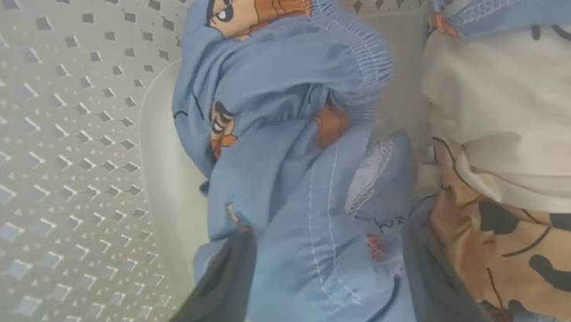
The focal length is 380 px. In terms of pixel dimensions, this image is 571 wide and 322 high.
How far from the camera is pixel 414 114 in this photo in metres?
0.21

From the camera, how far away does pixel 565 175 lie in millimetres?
142

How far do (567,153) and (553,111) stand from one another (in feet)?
0.06

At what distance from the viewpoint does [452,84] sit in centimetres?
17.7

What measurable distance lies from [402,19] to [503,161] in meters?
0.09

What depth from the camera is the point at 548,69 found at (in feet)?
0.47

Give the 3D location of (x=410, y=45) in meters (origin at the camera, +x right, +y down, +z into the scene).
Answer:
(0.066, -0.061, 0.197)

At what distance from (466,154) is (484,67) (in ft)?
0.14

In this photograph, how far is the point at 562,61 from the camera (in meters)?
0.14

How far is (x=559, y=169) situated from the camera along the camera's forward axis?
0.14 m

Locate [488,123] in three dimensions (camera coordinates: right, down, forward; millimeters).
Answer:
(91, -17, 162)

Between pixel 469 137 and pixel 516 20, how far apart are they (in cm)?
5.5

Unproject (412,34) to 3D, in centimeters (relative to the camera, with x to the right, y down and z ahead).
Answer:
(6.6, -6.6, 19.4)

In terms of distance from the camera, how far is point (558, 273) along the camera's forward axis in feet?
0.48

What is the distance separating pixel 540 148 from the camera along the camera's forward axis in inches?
5.77

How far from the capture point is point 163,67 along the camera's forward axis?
17.9 centimetres

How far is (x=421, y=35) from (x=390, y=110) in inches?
1.79
